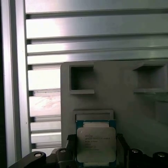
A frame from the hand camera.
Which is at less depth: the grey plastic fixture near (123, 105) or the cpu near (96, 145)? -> the cpu
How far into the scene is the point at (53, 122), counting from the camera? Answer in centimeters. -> 21.2 centimeters
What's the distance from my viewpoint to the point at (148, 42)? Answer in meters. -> 0.217 meters
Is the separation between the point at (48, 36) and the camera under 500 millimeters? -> yes
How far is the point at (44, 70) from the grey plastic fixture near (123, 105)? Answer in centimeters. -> 13.1 centimeters
